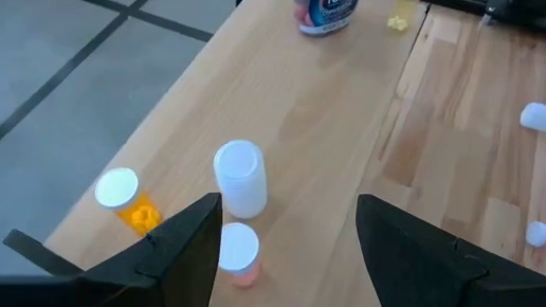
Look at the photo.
| pixel (87, 73) depth from viewpoint | 168.7 centimeters |
| more remote of the pink bottle seen at (237, 252) and pixel (471, 148) | pixel (471, 148) |
| pixel (257, 156) distance from lens | 21.5 centimeters |
| range pixel (471, 47) to the pink bottle seen at (237, 252) | 55.2 centimeters |
| est. distance pixel (87, 73) to pixel (58, 151) | 46.4 centimeters |
| camera range to pixel (31, 30) | 188.5 centimeters |
